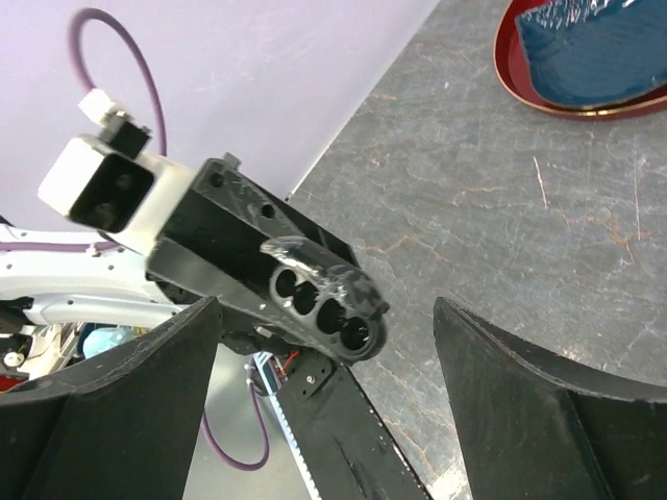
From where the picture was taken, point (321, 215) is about 672 mm away.
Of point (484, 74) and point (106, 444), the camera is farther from point (484, 74).
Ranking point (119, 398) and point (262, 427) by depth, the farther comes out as point (262, 427).
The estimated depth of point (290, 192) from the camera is 827 mm.
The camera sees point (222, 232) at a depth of 225 mm.
